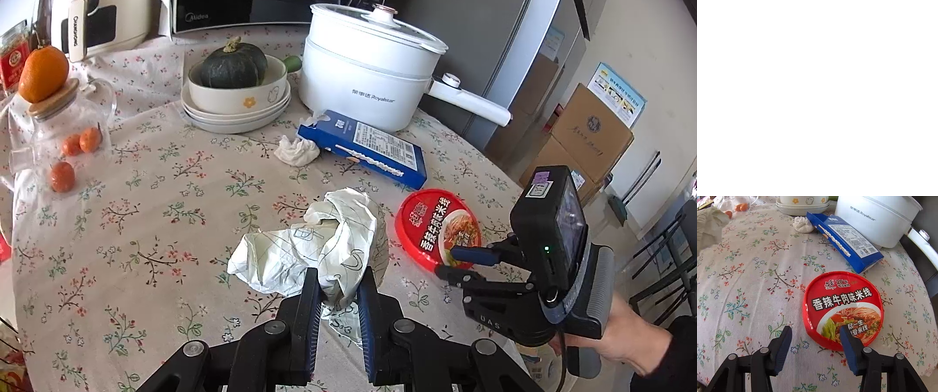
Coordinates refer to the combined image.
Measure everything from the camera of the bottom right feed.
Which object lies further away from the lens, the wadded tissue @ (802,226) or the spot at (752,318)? Looks like the wadded tissue @ (802,226).
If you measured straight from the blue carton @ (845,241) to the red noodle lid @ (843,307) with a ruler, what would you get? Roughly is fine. Just about 114 mm.
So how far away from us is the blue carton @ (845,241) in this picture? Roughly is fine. The blue carton @ (845,241) sits about 167 mm away.
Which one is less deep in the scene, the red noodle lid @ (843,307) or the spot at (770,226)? The closer one is the red noodle lid @ (843,307).
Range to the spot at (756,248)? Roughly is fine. Estimated at 184 mm.
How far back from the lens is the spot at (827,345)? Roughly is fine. About 109 mm.
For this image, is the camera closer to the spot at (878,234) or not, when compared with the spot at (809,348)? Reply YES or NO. NO.
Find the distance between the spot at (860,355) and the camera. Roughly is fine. 67 mm from the camera.
